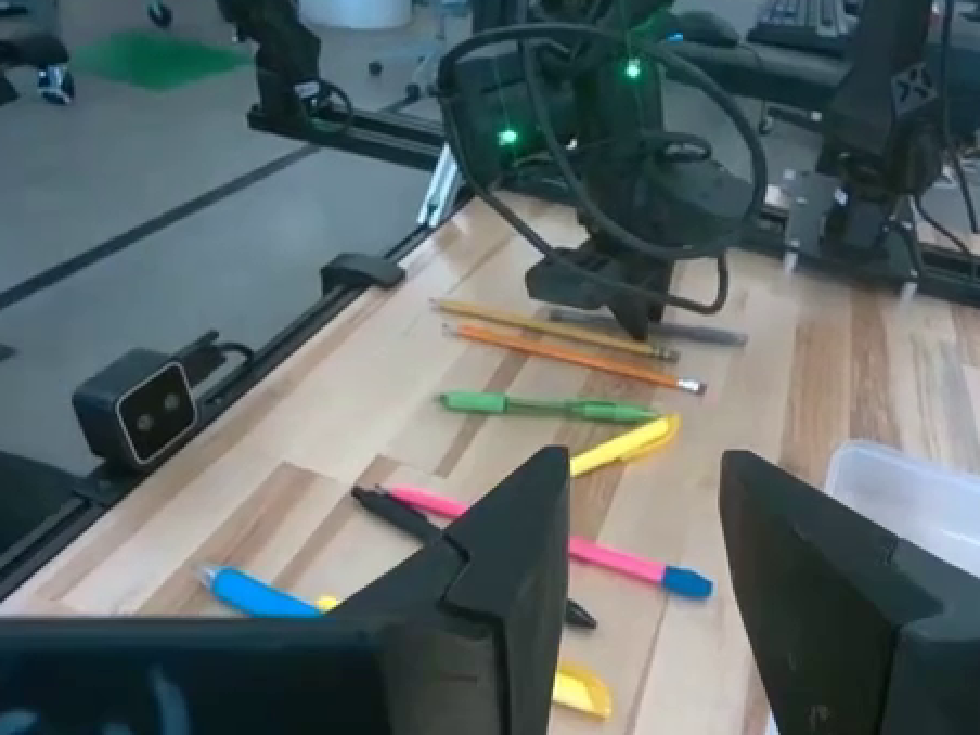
### On which side should I place a label so it stays clear of the pink highlighter at (688, 584), left or right?
A. left
B. right
A

### To bring the green pen at (460, 402) horizontally closer to the pink highlighter at (688, 584), is moving it leftward in the image the wrong way?
A. yes
B. no
A

### Should the gripper head right in the camera's view if it wants to get sideways closer to the black pen at (374, 499)?
A. no
B. yes
A

### In top-left-origin pixel coordinates, would checking whether the y of the pink highlighter at (688, 584) exceeds the y of the green pen at (460, 402) return true?
A. yes
B. no
A

